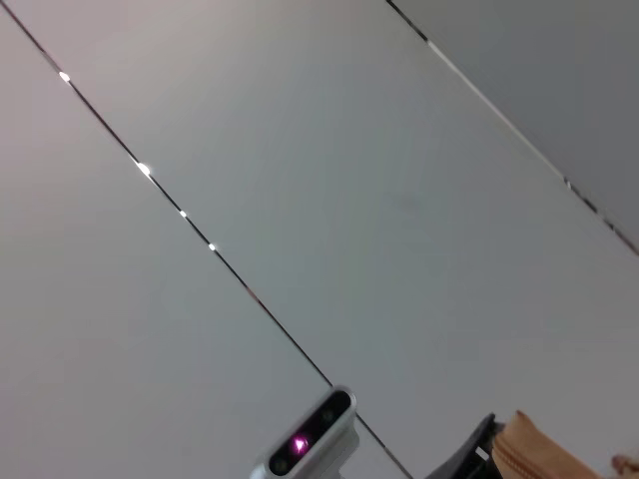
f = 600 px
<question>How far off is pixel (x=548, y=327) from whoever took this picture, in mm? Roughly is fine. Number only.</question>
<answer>790</answer>
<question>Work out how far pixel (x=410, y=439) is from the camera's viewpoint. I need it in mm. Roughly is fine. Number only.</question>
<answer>770</answer>
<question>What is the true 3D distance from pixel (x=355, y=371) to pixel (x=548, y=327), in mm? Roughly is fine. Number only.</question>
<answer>257</answer>
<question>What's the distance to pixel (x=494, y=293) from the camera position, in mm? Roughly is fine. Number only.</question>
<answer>799</answer>
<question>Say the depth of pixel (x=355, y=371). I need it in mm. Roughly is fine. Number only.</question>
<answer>785</answer>
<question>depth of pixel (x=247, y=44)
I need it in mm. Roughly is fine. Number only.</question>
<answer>869</answer>
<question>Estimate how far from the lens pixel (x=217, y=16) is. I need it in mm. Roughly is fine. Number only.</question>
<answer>878</answer>
